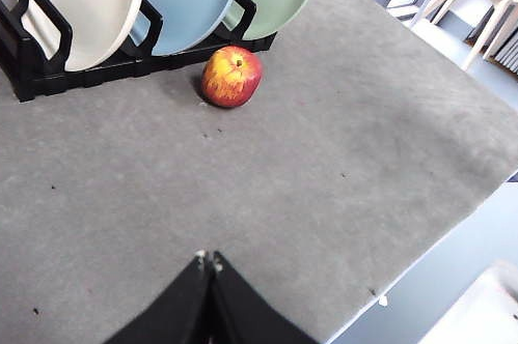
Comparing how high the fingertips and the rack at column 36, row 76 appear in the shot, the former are lower.
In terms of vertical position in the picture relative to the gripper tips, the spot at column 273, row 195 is further up.
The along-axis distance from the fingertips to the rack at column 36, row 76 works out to 394 mm.
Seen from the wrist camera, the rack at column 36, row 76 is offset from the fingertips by 183 mm to the left.
